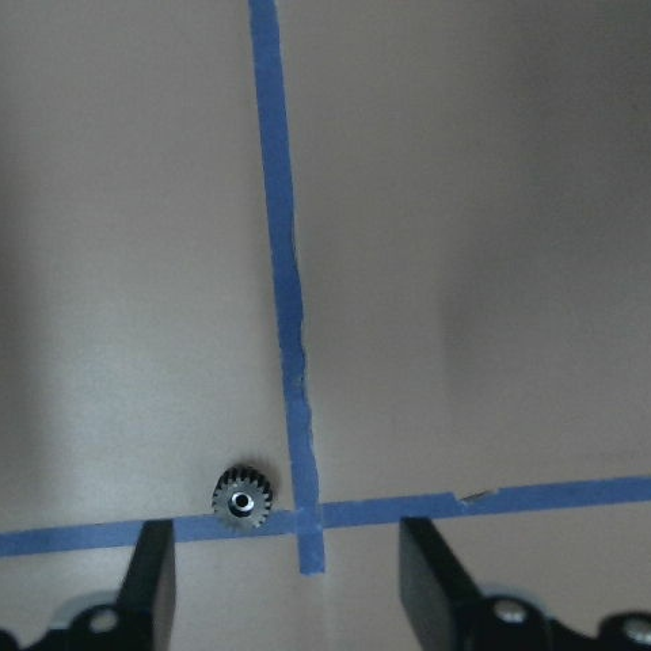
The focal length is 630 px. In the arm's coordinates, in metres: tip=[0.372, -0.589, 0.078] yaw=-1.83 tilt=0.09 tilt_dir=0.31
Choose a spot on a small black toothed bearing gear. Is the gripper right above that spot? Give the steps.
Small black toothed bearing gear: pixel (243, 491)
Going straight down, the gripper lands at: (281, 472)
Gap right in the image ≈ -0.014 m
Gap up in the image ≈ -0.006 m
Image right, in the arm's axes = (cos(yaw), sin(yaw)) = (cos(-1.83), sin(-1.83)) = (-0.256, -0.967)
Image up, in the arm's axes = (-sin(yaw), cos(yaw)) = (0.967, -0.256)
Move = gap right × image right + gap up × image up = -0.014 × (-0.256, -0.967) + (-0.006) × (0.967, -0.256) = (-0.002, 0.015) m
Target = tip + move = (0.372, -0.589) + (-0.002, 0.015) = (0.370, -0.574) m
Distance to move = √((-0.002)² + 0.015²) = 0.015 m
Lined up (within 0.02 m)? 0.015 < 0.02, so yes
